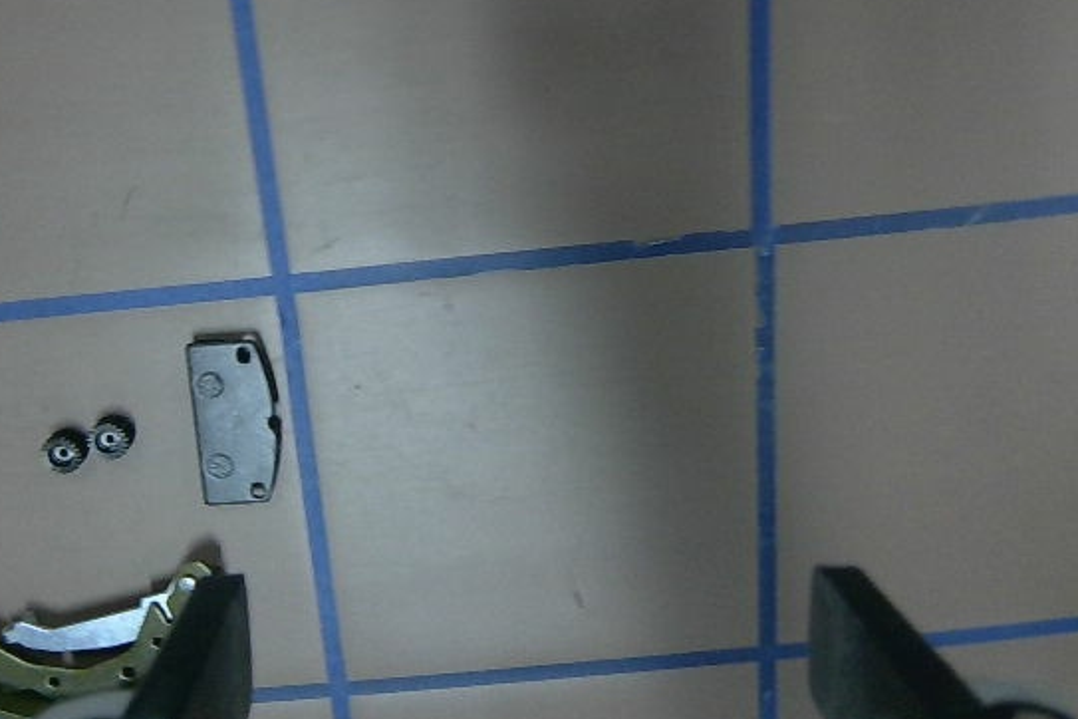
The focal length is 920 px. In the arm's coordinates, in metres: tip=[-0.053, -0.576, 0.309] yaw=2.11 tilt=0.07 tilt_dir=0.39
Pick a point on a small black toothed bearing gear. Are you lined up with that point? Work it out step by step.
Small black toothed bearing gear: pixel (64, 449)
Going straight down, the gripper lands at: (486, 259)
Error right in the image ≈ -0.227 m
Error up in the image ≈ -0.097 m
Image right, in the arm's axes = (cos(yaw), sin(yaw)) = (cos(2.11), sin(2.11)) = (-0.513, 0.858)
Image up, in the arm's axes = (-sin(yaw), cos(yaw)) = (-0.858, -0.513)
Move = error right * image right + error up * image up = -0.227 * (-0.513, 0.858) + (-0.097) * (-0.858, -0.513) = (0.200, -0.145) m
Target = tip + move = (-0.053, -0.576) + (0.200, -0.145) = (0.147, -0.721) m
Distance to move = sqrt(0.200^2 + (-0.145)^2) = 0.247 m
Lined up (within 0.02 m)? 0.247 >= 0.02, so no
